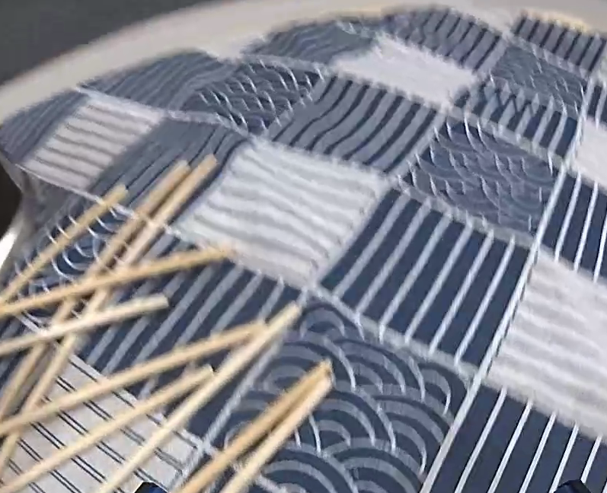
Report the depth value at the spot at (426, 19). ~336 millimeters
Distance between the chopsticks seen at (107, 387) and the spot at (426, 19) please ~337 millimeters
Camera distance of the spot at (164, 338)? ~180 millimeters
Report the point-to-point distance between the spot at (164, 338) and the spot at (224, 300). ~29 millimeters
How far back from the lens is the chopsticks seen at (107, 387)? ~166 millimeters
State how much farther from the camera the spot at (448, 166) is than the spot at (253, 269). ~35 millimeters
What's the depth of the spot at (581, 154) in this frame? ~240 millimeters
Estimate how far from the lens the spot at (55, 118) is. ~297 millimeters
